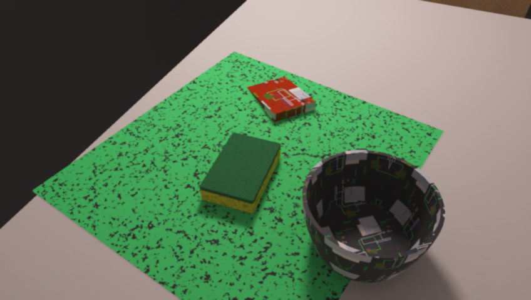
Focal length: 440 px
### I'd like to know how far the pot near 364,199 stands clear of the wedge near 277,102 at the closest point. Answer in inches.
7 inches

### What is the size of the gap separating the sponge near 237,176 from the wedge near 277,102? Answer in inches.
3 inches

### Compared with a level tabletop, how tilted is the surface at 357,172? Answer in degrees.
78 degrees

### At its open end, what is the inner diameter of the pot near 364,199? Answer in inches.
6 inches

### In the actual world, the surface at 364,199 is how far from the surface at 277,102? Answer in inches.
9 inches

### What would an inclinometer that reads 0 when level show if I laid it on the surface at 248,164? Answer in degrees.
0 degrees

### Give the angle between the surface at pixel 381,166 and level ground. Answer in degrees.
81 degrees

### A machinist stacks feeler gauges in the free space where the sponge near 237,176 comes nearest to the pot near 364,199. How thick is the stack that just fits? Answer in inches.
3 inches

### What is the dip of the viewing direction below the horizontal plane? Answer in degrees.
43 degrees

